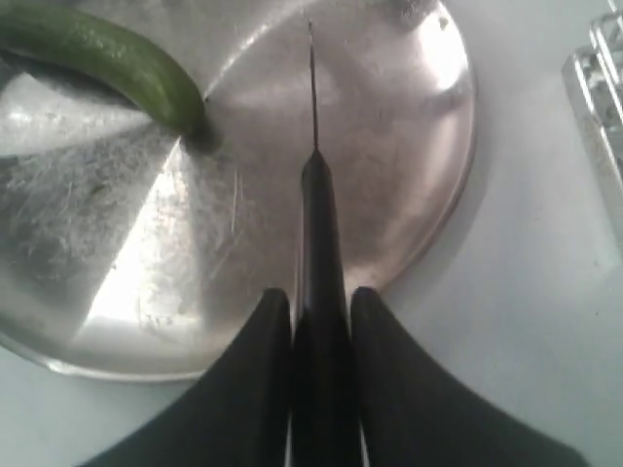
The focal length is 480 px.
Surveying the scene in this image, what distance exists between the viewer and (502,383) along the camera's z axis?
183mm

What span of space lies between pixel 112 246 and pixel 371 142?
127 millimetres

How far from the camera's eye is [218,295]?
0.652ft

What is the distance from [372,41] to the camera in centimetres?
25.8

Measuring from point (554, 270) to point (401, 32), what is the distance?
143 mm

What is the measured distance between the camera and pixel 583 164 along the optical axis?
0.733 ft

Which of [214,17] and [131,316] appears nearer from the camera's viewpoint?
[131,316]

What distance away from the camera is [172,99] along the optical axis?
0.737 feet

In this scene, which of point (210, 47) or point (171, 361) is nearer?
point (171, 361)

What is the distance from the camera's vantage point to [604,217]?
0.212 m

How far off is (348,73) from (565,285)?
14.2 cm

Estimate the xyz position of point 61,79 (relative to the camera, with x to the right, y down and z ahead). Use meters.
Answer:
(-0.128, -0.068, 0.250)

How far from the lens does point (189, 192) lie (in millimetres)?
221

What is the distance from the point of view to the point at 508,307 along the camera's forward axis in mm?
196

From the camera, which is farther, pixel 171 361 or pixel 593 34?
pixel 593 34

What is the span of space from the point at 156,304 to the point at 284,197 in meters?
0.071

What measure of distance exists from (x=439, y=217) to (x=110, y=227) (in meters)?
0.146

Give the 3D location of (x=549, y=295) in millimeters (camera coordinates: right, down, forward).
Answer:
(98, 35, 198)

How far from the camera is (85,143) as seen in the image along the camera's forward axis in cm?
23.4

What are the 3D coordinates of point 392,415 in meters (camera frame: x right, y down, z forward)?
(0.012, 0.029, 0.069)

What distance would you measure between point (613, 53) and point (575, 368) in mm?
165
